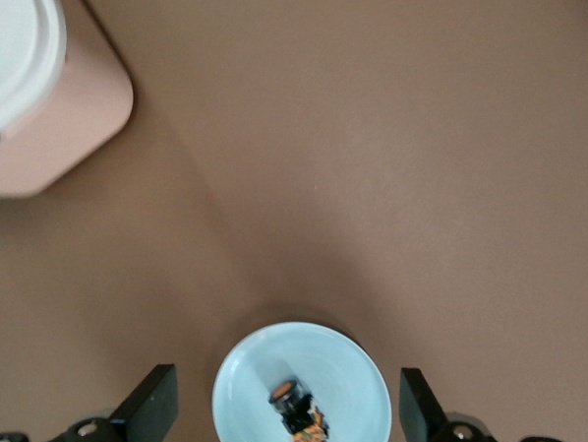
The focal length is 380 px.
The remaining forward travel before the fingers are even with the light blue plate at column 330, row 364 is 22.2 cm.
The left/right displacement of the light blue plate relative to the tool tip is 2.7 cm to the right.
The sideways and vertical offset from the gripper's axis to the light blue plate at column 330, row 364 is 2.7 cm to the right and 9.8 cm down.
